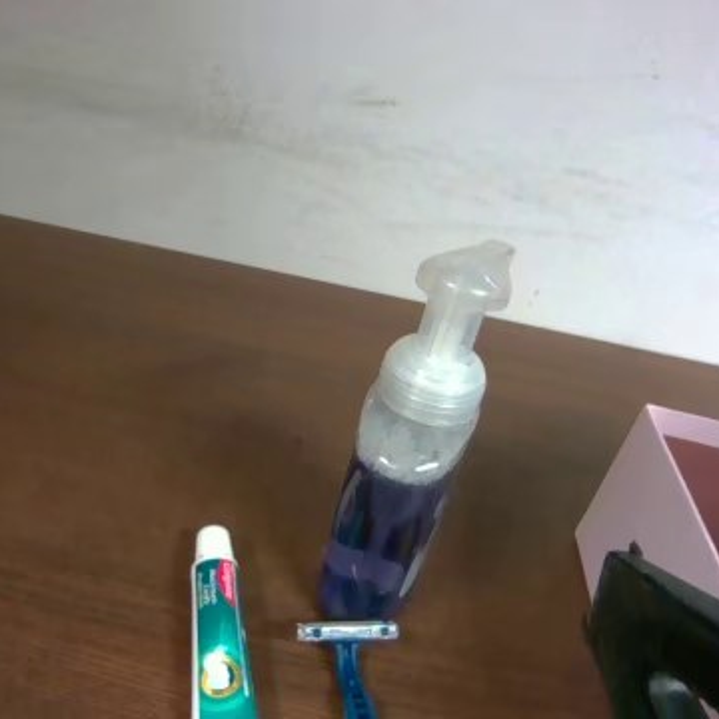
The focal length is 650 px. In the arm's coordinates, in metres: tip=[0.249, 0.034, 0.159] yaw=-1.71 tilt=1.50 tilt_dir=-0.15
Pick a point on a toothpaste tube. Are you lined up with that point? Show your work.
Toothpaste tube: pixel (224, 658)
Where the gripper would land, going straight down: below the image
Error right in the image ~ 0.002 m
Error up in the image ~ 0.095 m
Image right, in the arm's axes = (cos(yaw), sin(yaw)) = (cos(-1.71), sin(-1.71)) = (-0.139, -0.990)
Image up, in the arm's axes = (-sin(yaw), cos(yaw)) = (0.990, -0.139)
Move = error right * image right + error up * image up = 0.002 * (-0.139, -0.990) + 0.095 * (0.990, -0.139) = (0.094, -0.015) m
Target = tip + move = (0.249, 0.034) + (0.094, -0.015) = (0.343, 0.019) m
Length of the move = sqrt(0.094**2 + (-0.015)**2) = 0.095 m
Lined up (within 0.02 m)? 0.095 >= 0.02, so no
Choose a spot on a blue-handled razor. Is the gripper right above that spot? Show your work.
Blue-handled razor: pixel (344, 636)
Where the gripper would land, going straight down: below the image
Error right in the image ~ 0.054 m
Error up in the image ~ 0.120 m
Image right, in the arm's axes = (cos(yaw), sin(yaw)) = (cos(-1.71), sin(-1.71)) = (-0.139, -0.990)
Image up, in the arm's axes = (-sin(yaw), cos(yaw)) = (0.990, -0.139)
Move = error right * image right + error up * image up = 0.054 * (-0.139, -0.990) + 0.120 * (0.990, -0.139) = (0.111, -0.070) m
Target = tip + move = (0.249, 0.034) + (0.111, -0.070) = (0.360, -0.036) m
Length of the move = sqrt(0.111**2 + (-0.070)**2) = 0.131 m
Lined up (within 0.02 m)? 0.131 >= 0.02, so no
